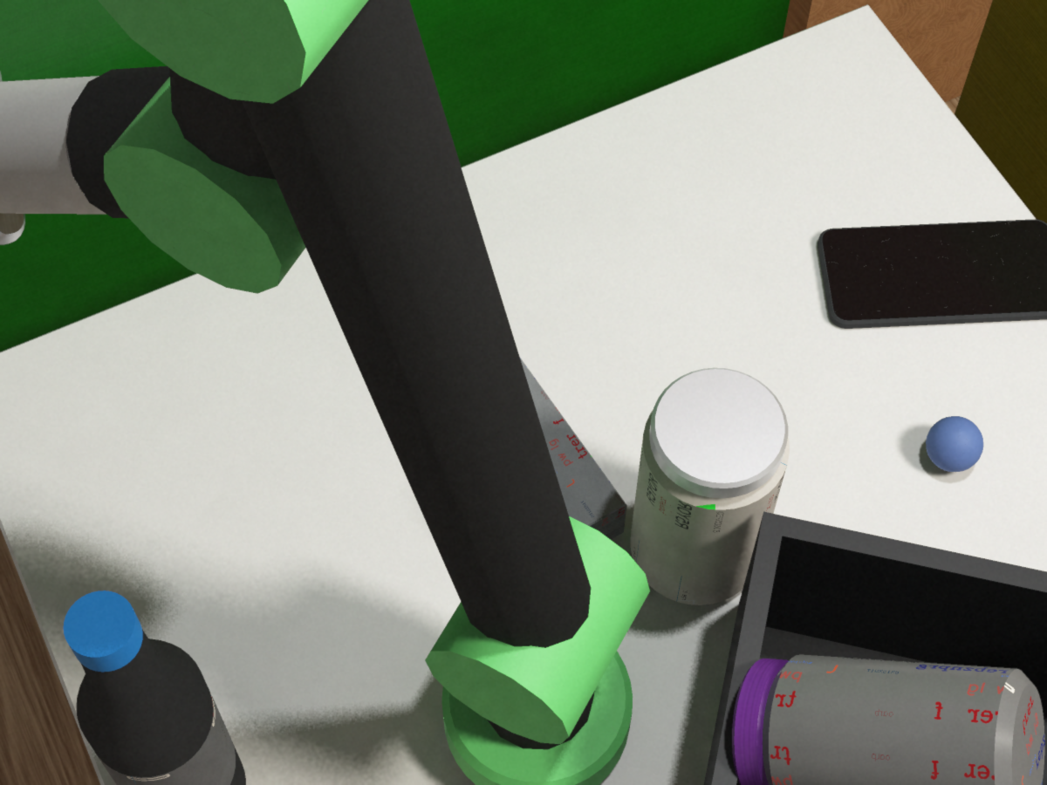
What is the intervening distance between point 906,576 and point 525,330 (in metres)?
0.30

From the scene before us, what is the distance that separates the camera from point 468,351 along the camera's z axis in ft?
2.06

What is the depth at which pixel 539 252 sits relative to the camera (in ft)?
3.65

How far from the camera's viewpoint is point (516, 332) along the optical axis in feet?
3.56

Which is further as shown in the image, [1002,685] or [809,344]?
[809,344]

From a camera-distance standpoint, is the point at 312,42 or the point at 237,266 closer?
the point at 312,42

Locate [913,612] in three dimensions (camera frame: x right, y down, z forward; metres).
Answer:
(0.204, 0.115, 0.925)

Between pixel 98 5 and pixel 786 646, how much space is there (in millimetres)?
536

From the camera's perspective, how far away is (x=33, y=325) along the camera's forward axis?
1.24 meters

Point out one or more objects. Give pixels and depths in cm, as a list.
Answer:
- bottle [145,701]: 78.6 cm

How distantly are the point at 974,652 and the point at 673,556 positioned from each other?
170mm

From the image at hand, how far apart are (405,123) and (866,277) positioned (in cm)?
60.7

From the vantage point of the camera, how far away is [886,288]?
42.91 inches

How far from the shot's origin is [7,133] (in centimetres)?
70.0

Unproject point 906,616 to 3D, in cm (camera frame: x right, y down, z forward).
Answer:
(20.2, 11.8, 93.1)

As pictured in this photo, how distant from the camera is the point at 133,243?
3.982 ft

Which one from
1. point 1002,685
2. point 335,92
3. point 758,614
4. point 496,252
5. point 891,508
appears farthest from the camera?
point 496,252

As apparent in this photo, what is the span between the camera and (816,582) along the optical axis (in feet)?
3.02
